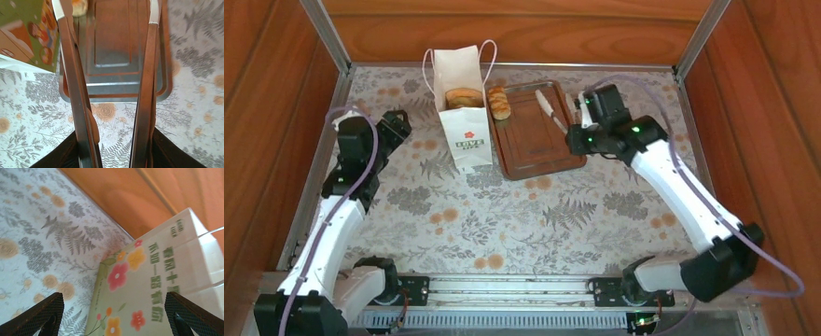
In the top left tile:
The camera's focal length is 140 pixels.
Prompt: Estimate the camera's range to the spot at pixel 189,28. Use centimeters.
Response: About 30.3 cm.

Prompt: From the camera, how far is the pale bun at 79,7, in centimeters?
Response: About 31.7 cm.

Prompt: What distance separates the spot at pixel 174,86 from the camera, in centimeters?
Response: About 29.2 cm.

Prompt: depth from camera for the spot at pixel 44,33
Use centimeters.
Response: About 29.8 cm.

Prompt: Give me the depth of the spot at pixel 146,68. Use centimeters.
Response: About 8.6 cm.

Prompt: camera to the spot at pixel 120,96 distance pls
Use centimeters.
Response: About 30.7 cm.

Prompt: In this picture, how far from the camera is the spot at pixel 118,143, in centimeters?
Response: About 29.8 cm.

Prompt: How far away from the viewer does the spot at pixel 43,78 sit, in centimeters?
Response: About 35.0 cm.

